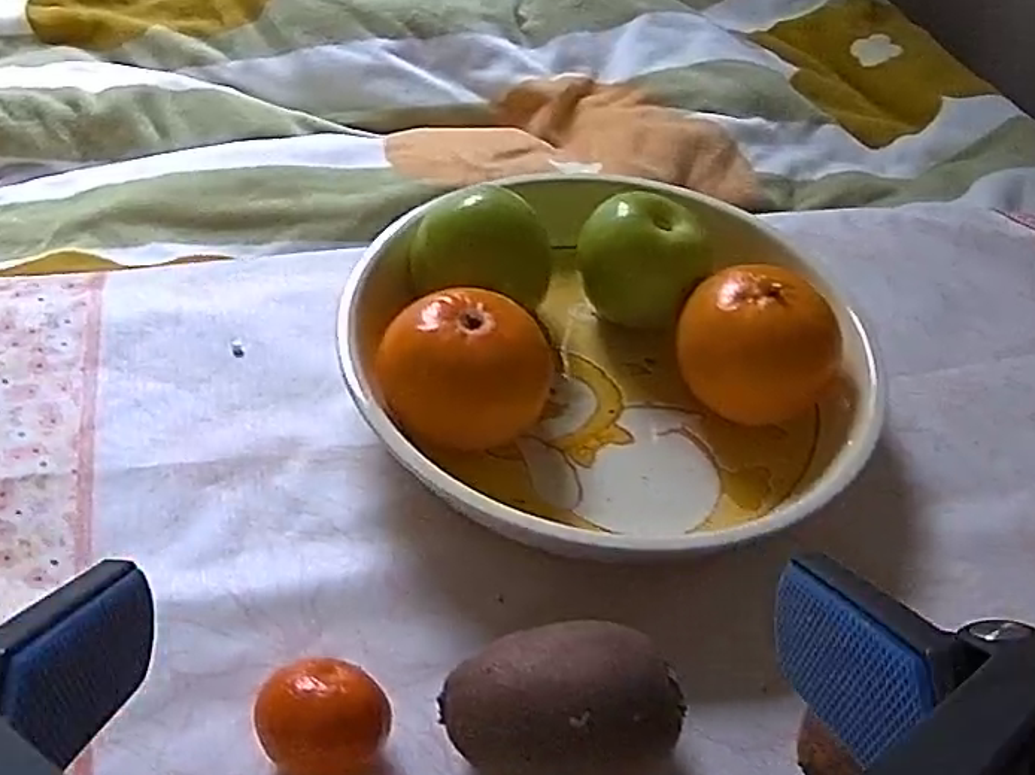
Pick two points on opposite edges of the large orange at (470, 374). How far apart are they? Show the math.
Real size ≈ 5.8 cm
Endpoints: (405, 309), (526, 430)
Size in pixels = sqrt((526 - 405)^2 + (430 - 309)^2) = 171 px
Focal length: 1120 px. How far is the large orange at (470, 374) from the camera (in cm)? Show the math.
Distance from the camera = focal length * real size / size in pixels = 1120 * 5.8 / 171 = 38.0 cm
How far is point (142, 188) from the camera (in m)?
0.80
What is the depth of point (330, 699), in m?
0.29
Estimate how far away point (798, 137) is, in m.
0.90
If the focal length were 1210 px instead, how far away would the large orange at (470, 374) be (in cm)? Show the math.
Distance from the camera = focal length * real size / size in pixels = 1210 * 5.8 / 171 = 41.0 cm
